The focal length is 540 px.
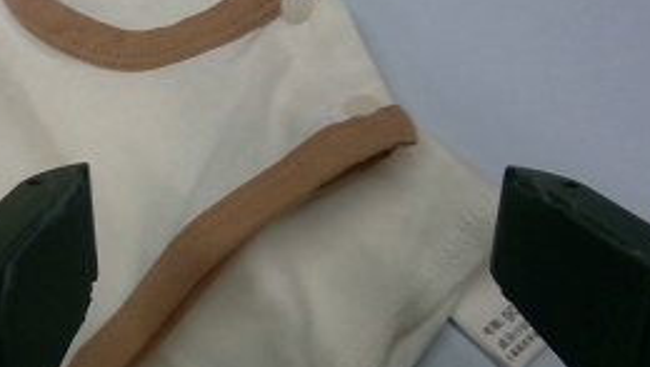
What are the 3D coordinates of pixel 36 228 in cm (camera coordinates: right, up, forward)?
(-3.9, -0.6, 6.9)

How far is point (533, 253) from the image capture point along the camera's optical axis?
9.0 cm

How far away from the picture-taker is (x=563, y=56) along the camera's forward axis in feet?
0.550

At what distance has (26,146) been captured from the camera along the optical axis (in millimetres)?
146

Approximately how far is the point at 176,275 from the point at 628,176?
120 mm

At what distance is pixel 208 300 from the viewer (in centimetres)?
13.3

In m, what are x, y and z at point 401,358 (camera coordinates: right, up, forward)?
(0.017, -0.041, 0.132)

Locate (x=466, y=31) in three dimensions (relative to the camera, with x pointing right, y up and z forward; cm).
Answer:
(4.2, 4.6, 16.9)

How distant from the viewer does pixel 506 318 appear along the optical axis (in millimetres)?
138

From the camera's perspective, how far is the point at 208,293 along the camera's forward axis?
0.133 meters

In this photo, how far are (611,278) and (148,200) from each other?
0.107 meters

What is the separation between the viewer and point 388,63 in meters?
0.163

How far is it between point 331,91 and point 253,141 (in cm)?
2.7

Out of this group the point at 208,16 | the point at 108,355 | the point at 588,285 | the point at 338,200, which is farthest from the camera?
the point at 208,16

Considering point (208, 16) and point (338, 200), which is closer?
point (338, 200)

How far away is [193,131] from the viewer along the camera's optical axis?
0.151 m

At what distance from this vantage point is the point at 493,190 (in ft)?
0.483

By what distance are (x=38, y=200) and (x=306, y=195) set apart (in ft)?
0.237

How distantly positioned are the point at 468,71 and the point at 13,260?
0.136 metres

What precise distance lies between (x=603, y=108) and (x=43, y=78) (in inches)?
6.42

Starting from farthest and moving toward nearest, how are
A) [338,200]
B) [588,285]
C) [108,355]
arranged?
[338,200] → [108,355] → [588,285]

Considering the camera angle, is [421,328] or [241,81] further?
[241,81]

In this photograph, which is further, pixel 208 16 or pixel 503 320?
pixel 208 16
